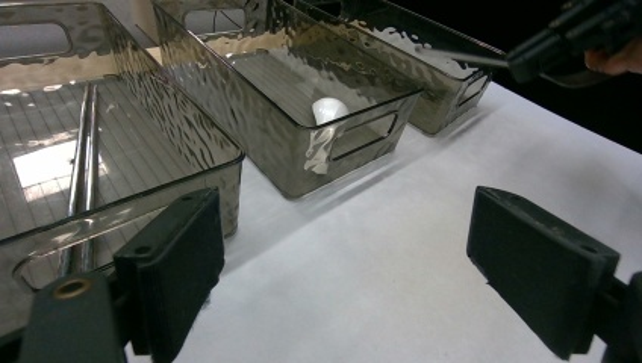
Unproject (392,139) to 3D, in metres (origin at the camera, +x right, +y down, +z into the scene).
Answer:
(0.073, -0.043, 0.336)

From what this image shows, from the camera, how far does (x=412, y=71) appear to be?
1.216 feet

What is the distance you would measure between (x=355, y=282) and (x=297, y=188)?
0.087 m

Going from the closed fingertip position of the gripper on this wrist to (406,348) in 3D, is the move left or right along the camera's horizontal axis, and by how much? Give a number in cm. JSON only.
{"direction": "right", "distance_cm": 4.5}

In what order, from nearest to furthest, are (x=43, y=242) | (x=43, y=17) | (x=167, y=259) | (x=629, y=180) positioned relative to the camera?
(x=167, y=259)
(x=43, y=242)
(x=43, y=17)
(x=629, y=180)

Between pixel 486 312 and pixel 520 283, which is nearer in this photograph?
pixel 520 283

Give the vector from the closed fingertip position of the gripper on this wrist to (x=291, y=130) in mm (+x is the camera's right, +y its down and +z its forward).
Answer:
(-31, -44, 121)

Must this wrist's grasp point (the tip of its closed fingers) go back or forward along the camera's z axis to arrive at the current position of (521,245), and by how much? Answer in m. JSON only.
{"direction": "back", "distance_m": 0.034}

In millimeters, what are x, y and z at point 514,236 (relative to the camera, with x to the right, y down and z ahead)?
(48, 14, 81)

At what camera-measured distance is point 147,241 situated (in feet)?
0.221

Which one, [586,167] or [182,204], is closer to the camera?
[182,204]

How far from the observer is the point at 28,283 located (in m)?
0.152

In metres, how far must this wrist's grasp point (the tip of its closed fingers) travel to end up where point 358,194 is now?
0.191

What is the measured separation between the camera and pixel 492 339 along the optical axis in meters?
0.224

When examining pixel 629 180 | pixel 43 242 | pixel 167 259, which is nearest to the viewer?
pixel 167 259

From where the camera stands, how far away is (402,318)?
8.80 inches

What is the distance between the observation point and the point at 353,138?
356 mm

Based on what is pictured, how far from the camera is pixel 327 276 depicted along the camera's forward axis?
0.237 meters

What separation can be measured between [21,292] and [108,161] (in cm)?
14.2

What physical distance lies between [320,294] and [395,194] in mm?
130

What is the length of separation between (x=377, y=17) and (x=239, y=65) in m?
0.259

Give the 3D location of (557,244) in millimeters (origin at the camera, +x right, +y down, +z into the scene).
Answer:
(51, 13, 69)

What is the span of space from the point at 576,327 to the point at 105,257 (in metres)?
0.239

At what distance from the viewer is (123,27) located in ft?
0.929

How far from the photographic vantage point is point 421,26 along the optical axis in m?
0.500

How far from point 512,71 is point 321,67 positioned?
0.208m

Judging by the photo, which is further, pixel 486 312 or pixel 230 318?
pixel 486 312
